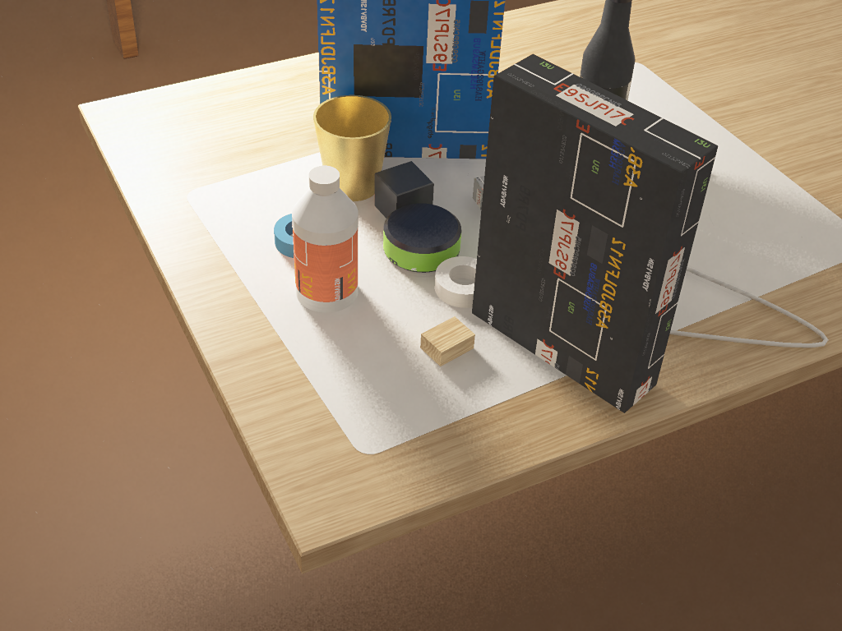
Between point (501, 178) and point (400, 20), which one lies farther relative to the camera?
point (400, 20)

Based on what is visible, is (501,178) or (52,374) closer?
(501,178)

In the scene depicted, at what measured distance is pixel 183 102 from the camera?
1479mm

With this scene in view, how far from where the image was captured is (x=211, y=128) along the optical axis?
56.66 inches

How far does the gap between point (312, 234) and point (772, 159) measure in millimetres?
629

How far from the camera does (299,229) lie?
114.2 centimetres

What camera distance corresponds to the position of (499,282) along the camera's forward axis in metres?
1.15

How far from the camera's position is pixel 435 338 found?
115.5cm

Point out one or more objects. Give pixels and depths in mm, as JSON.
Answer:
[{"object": "block", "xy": [447, 341], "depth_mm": 1153}, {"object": "box", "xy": [586, 227], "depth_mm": 1027}]

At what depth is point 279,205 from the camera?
1332 millimetres

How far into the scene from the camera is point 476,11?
127.5 centimetres

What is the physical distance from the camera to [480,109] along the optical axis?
136.3cm

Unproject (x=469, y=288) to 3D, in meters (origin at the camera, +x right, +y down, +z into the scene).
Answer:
(0.050, -0.028, 1.213)

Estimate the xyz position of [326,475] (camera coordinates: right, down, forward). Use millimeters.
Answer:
(-86, 145, 1051)

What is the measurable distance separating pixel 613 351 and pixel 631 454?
85.2cm

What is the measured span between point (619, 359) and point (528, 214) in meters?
0.16

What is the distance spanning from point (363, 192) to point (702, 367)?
434mm

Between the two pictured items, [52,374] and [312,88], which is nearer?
[312,88]
